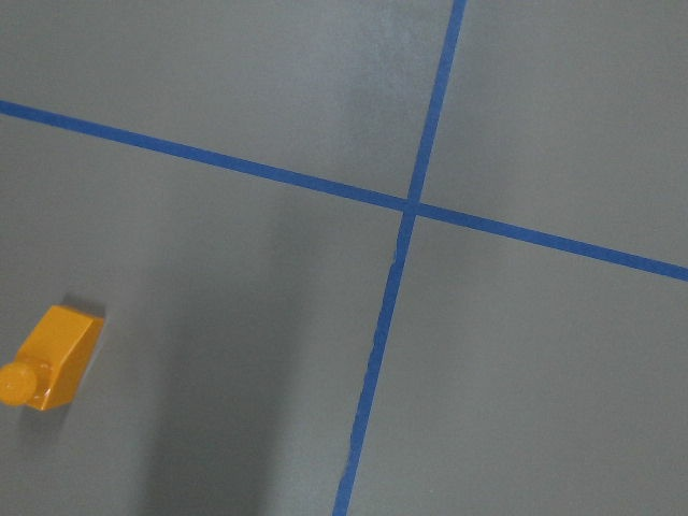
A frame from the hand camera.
Please estimate how far point (29,89) lies from point (205,73).
A) 263 mm
B) 135 mm
B
Guess how far point (205,73) is from the lens.
A) 81 mm
B) 389 mm
C) 177 mm
D) 853 mm
B
Checking: how far is point (522,442) from my camera right now?
A) 2537 mm
B) 365 mm
C) 1330 mm
D) 697 mm
B
Can you estimate how far point (249,267) is from point (522,442)?
A) 520 mm
B) 240 mm
C) 353 mm
B
how far away is point (135,469) from the camera in this shot
A) 352 mm
B) 662 mm
A
How far is point (249,267) from me, looking through this camera?
A) 655 mm
B) 372 mm
C) 212 mm
B
Need depth of point (633,137) from the camera.
A) 38 mm
B) 181 mm
C) 397 mm
D) 83 mm
C
Quick one: depth of point (56,419)?
A) 176 mm
B) 501 mm
C) 250 mm
D) 354 mm
D
